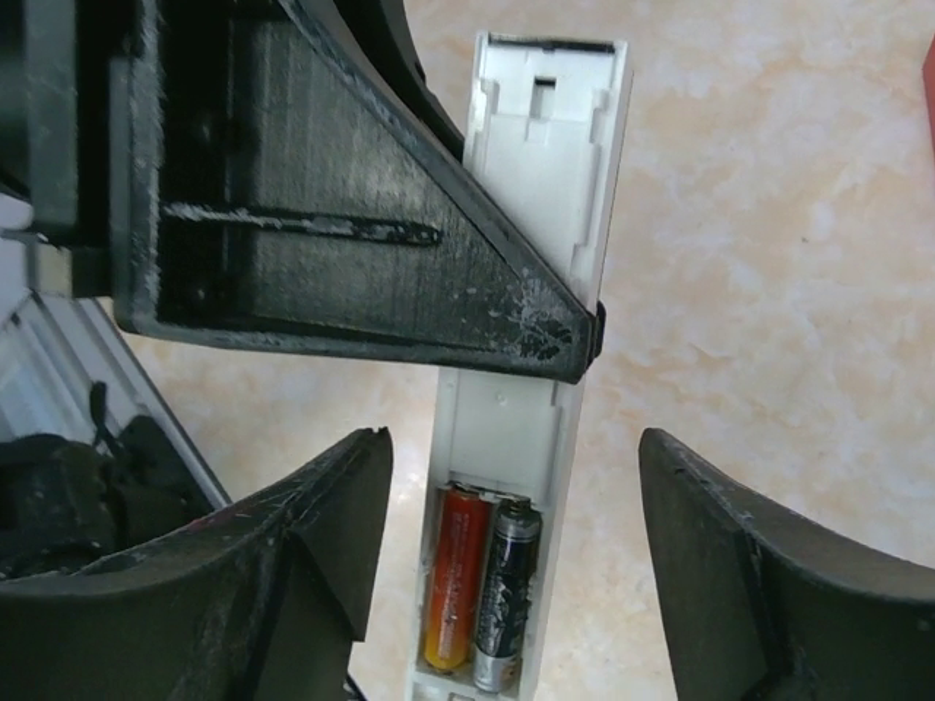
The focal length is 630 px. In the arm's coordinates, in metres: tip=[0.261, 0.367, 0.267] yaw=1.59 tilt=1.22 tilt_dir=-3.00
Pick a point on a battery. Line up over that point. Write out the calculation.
Battery: at (463, 510)
Going straight down, the gripper lands at: (509, 441)
Error right in the picture ≈ -0.006 m
Error up in the picture ≈ -0.017 m
Picture right, in the arm's axes = (cos(yaw), sin(yaw)) = (cos(1.59), sin(1.59)) = (-0.019, 1.000)
Picture up, in the arm's axes = (-sin(yaw), cos(yaw)) = (-1.000, -0.019)
Move = error right × picture right + error up × picture up = -0.006 × (-0.019, 1.000) + (-0.017) × (-1.000, -0.019) = (0.017, -0.006) m
New position = tip + move = (0.261, 0.367) + (0.017, -0.006) = (0.278, 0.361) m
Distance to move = √(0.017² + (-0.006)²) = 0.018 m
Lined up already (within 0.02 m)? 0.018 < 0.02, so yes
